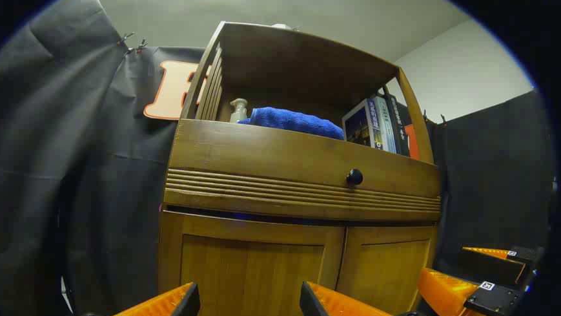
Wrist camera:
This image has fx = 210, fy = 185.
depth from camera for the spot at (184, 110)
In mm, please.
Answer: Roughly 311 mm.
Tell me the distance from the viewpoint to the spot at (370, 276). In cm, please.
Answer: Roughly 29 cm from the viewpoint.
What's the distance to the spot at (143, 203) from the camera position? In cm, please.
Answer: Somewhere near 53 cm.
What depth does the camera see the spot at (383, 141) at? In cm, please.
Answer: 53 cm or so.
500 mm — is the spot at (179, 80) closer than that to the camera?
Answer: no
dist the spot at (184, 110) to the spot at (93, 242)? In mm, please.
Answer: Estimated: 550 mm.
